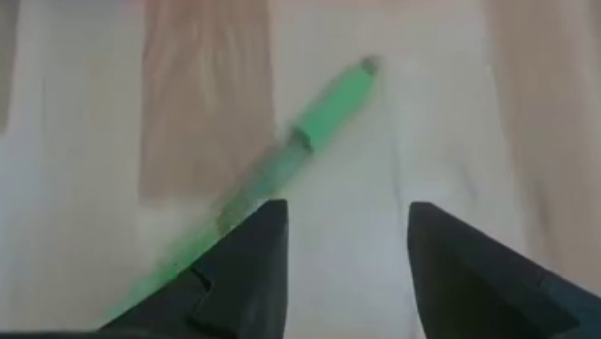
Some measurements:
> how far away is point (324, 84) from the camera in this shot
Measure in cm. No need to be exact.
Point (324, 84) sits about 20cm away.
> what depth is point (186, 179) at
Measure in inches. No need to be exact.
I'd say 7in.
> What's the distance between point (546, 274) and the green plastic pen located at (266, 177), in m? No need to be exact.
It comes to 0.12m.
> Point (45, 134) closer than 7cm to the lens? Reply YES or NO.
NO
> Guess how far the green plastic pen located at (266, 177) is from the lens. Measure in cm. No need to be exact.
Looks like 18cm.
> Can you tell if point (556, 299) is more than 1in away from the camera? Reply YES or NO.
YES
